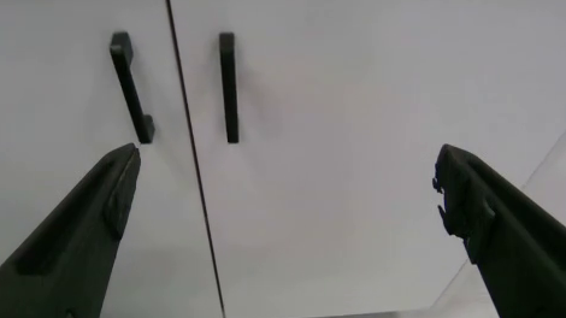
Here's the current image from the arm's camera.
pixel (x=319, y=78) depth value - 327 millimetres
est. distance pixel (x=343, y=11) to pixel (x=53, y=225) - 257 millimetres
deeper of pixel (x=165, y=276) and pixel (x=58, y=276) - pixel (x=165, y=276)
